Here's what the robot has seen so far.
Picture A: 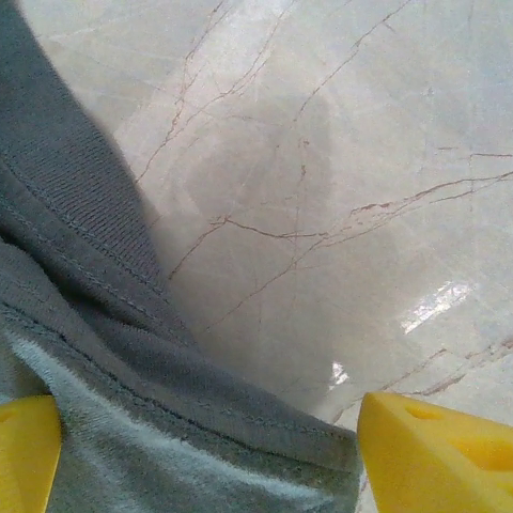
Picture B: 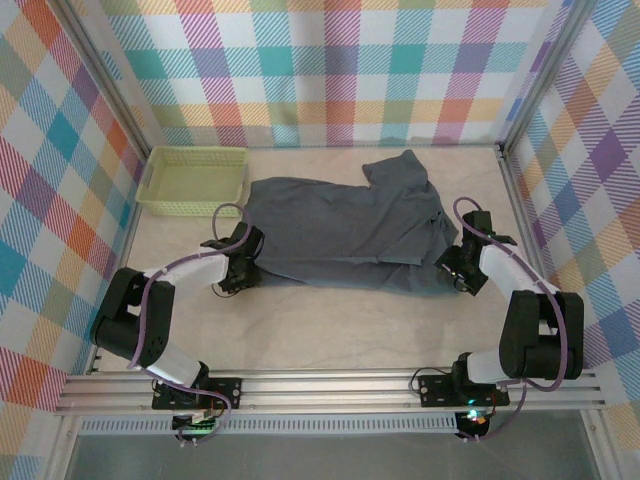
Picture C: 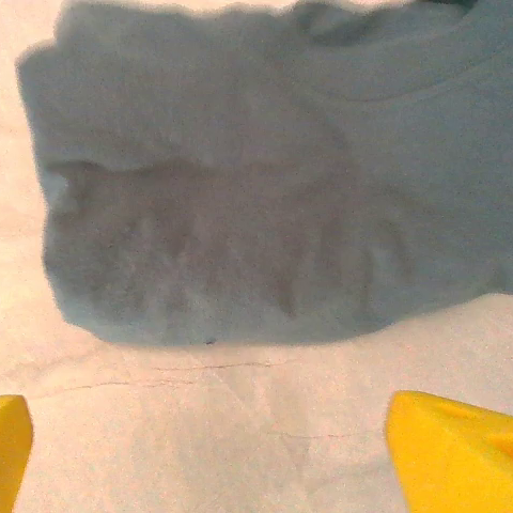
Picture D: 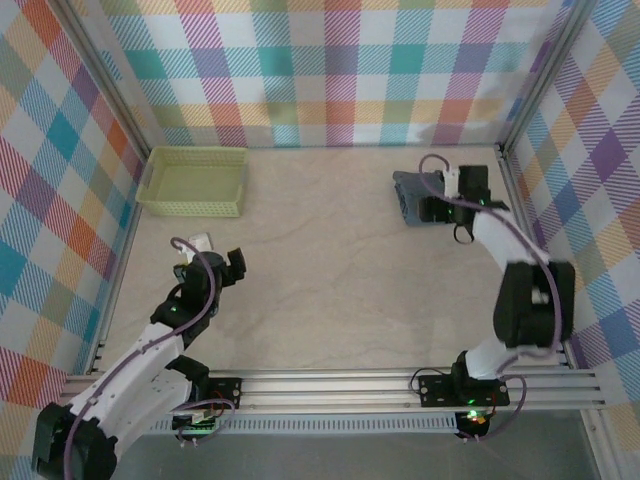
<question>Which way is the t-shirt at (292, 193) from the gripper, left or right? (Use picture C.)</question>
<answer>That's right.</answer>
